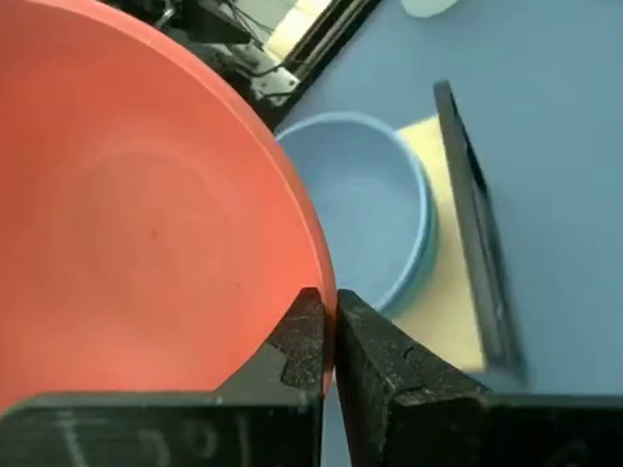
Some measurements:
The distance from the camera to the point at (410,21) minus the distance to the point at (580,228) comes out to 201 millimetres.
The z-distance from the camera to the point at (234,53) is 593 millimetres.
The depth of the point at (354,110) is 607 millimetres.
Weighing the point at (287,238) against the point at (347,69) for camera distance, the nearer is the point at (287,238).
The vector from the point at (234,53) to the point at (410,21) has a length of 257 millimetres.
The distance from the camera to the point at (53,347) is 145 millimetres.
